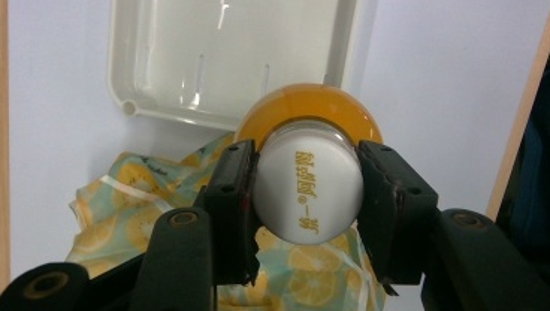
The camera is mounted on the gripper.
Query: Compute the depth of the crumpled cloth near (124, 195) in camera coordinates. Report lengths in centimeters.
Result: The depth is 28.4 cm.
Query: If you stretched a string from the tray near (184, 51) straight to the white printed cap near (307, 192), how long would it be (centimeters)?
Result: About 26.0 cm.
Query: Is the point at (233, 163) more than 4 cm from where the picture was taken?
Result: Yes
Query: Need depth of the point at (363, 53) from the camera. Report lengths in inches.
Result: Its depth is about 11.5 in.
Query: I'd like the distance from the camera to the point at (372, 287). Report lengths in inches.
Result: The camera is 11.4 in from the point at (372, 287).
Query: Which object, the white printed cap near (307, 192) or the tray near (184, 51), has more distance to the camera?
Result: It's the tray.
